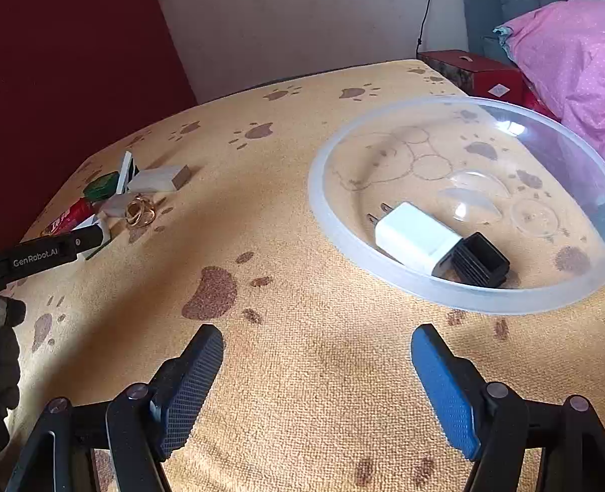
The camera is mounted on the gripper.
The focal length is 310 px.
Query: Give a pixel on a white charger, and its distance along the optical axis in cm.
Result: x=415, y=239, 15.5 centimeters
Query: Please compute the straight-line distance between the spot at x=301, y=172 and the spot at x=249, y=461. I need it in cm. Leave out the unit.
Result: 22.5
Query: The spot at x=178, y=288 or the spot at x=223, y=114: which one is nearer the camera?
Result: spot at x=178, y=288
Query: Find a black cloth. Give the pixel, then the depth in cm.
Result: can't see any black cloth
